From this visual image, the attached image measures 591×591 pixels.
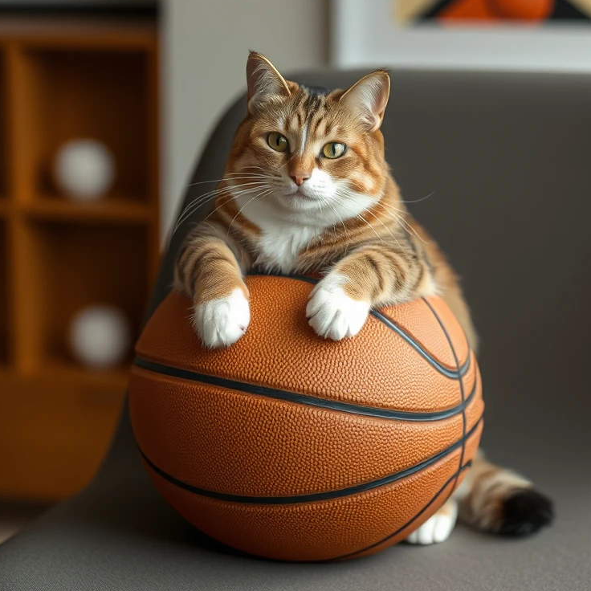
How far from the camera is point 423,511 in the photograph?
3.22 ft

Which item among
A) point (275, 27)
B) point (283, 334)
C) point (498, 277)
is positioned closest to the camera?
point (283, 334)

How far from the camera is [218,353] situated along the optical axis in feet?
3.00

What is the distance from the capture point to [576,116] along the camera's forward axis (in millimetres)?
1367

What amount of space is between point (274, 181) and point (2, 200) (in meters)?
1.48

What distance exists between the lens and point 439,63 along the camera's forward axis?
211cm

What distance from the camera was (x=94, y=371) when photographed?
227 cm

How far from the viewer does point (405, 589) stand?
0.94 m

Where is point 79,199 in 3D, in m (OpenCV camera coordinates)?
(-0.50, -0.23, 2.29)

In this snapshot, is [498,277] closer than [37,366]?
Yes

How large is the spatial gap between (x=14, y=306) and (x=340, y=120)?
59.6 inches

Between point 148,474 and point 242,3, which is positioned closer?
point 148,474

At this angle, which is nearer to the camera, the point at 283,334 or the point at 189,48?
the point at 283,334

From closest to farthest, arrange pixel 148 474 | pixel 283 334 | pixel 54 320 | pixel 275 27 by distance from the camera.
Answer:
pixel 283 334 → pixel 148 474 → pixel 275 27 → pixel 54 320

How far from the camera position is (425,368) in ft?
3.09

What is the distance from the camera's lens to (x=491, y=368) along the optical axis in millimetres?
1382

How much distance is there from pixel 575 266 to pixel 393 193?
1.37ft

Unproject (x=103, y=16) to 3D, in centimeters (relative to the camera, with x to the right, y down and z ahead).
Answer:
(-48, -70, 244)

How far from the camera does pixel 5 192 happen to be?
2.36 metres

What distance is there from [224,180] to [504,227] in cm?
52

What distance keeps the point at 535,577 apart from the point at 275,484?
0.29 metres

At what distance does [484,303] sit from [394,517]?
0.52 metres

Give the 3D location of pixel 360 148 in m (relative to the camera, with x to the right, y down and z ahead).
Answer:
(0.07, -0.15, 0.99)
